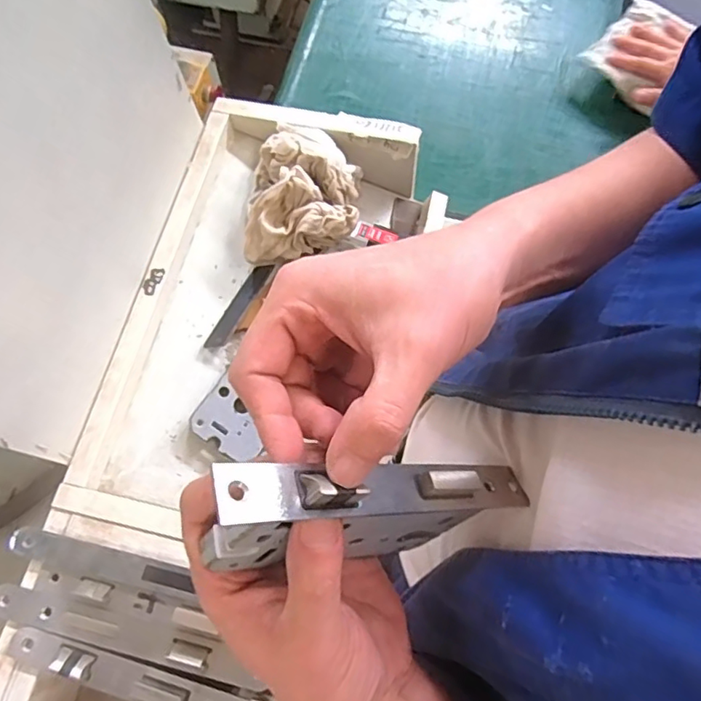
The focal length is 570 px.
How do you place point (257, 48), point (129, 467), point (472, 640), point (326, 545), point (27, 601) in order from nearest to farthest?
point (326, 545) < point (472, 640) < point (27, 601) < point (129, 467) < point (257, 48)

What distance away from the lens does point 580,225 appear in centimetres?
27.3

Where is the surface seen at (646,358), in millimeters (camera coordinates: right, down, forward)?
(108, 3, 210)

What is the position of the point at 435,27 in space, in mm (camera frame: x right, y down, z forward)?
(140, -533, 933)

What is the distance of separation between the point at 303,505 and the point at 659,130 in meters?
0.274

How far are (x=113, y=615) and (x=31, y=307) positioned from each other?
0.719 ft

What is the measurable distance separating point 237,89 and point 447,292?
86.15 inches

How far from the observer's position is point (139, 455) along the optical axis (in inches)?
18.61

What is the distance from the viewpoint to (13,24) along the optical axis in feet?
0.979

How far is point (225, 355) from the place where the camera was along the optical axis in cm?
51.2

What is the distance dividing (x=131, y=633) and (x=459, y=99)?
0.814 metres

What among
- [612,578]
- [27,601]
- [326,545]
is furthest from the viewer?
[27,601]

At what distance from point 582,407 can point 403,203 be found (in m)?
0.420

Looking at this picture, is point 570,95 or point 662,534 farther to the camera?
point 570,95

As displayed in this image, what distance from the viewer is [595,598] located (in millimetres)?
203

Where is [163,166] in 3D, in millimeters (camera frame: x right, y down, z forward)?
(-163, -160, 495)

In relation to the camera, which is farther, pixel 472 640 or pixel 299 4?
pixel 299 4

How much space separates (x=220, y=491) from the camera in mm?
198

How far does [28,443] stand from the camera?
391mm

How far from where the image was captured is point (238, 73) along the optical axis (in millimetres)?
2114

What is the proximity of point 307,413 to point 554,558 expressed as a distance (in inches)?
4.41

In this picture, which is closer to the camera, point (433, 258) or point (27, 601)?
point (433, 258)

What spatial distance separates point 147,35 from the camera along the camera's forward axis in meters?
0.425
